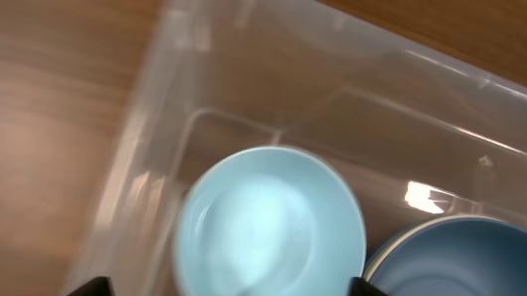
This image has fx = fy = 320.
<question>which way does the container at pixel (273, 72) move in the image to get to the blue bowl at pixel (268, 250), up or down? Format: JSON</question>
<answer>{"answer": "down"}</answer>
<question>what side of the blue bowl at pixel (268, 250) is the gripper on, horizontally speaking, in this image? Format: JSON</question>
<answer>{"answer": "left"}</answer>
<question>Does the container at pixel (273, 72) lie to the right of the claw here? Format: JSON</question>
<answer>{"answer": true}</answer>
